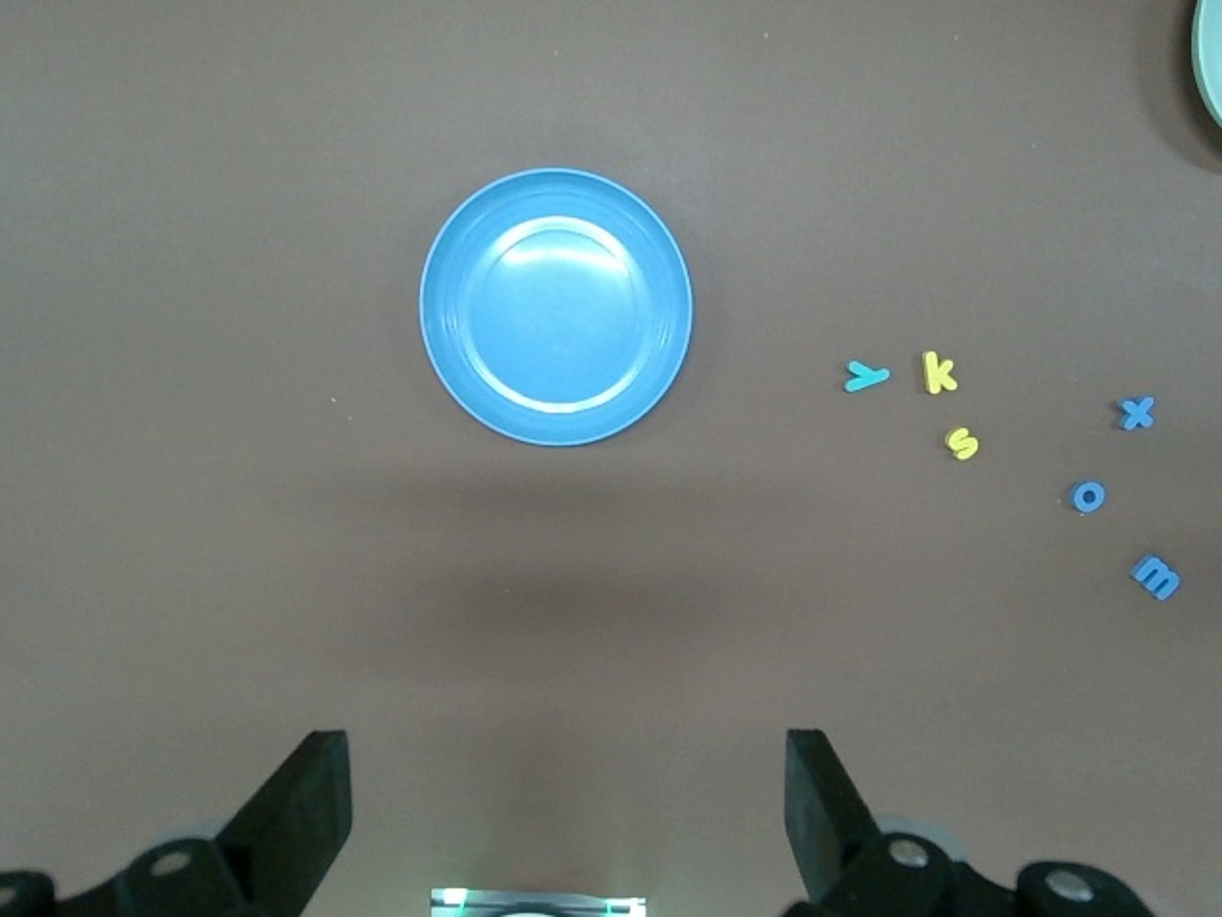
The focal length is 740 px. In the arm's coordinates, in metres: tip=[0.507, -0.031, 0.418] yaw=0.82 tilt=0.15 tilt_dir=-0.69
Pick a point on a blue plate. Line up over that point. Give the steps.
Blue plate: pixel (554, 287)
Where the gripper would land: (597, 420)
Error right in the picture ≈ -0.031 m
Error up in the picture ≈ 0.099 m
Picture right, in the arm's axes = (cos(yaw), sin(yaw)) = (cos(0.82), sin(0.82)) = (0.682, 0.731)
Picture up, in the arm's axes = (-sin(yaw), cos(yaw)) = (-0.731, 0.682)
Move = error right · picture right + error up · picture up = -0.031 · (0.682, 0.731) + 0.099 · (-0.731, 0.682) = (-0.094, 0.045) m
Goal = tip + move = (0.507, -0.031) + (-0.094, 0.045) = (0.413, 0.014) m
Distance to move = √((-0.094)² + 0.045²) = 0.104 m
Lined up before the move (within 0.02 m)? 0.104 ≥ 0.02, so no
